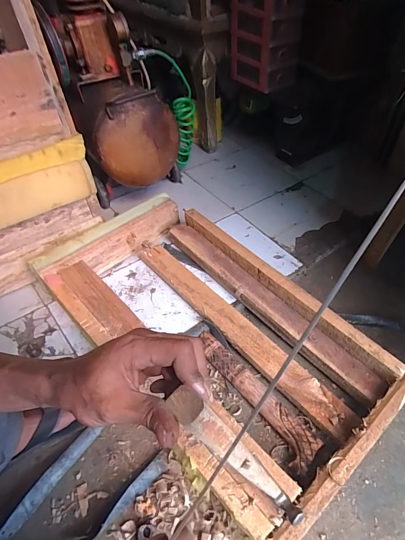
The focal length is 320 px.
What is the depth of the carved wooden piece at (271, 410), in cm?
64.0
